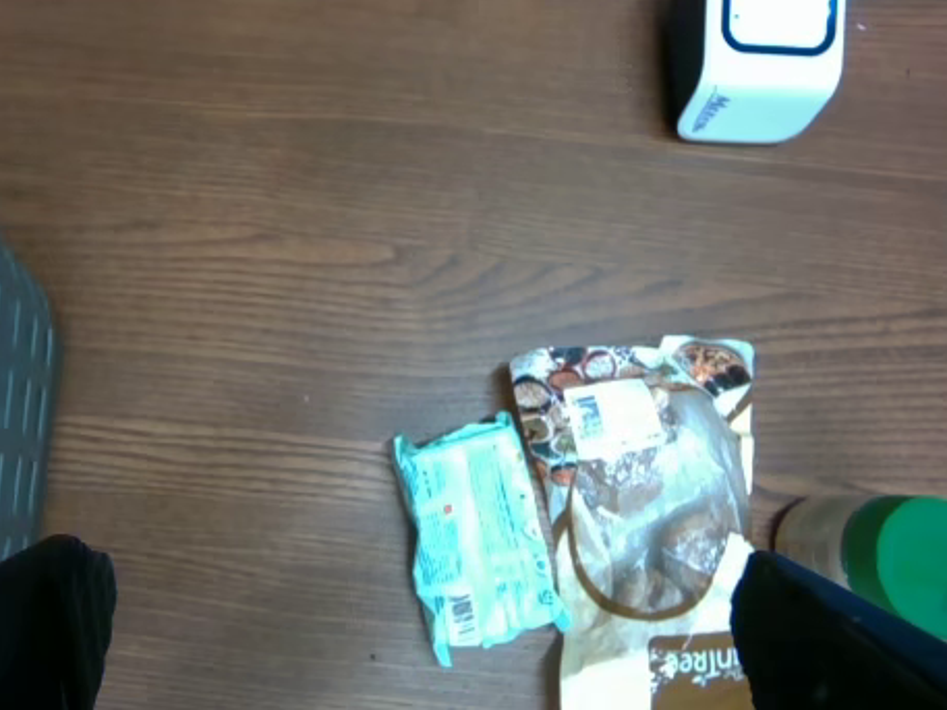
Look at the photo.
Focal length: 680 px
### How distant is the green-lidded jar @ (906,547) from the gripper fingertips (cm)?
33.1 cm

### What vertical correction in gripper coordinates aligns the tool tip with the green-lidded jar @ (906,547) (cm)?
15.7 cm down

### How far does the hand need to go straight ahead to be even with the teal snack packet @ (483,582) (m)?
0.196 m

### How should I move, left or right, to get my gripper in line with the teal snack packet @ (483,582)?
right

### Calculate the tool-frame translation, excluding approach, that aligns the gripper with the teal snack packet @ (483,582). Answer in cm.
3.7 cm right, 20.3 cm down

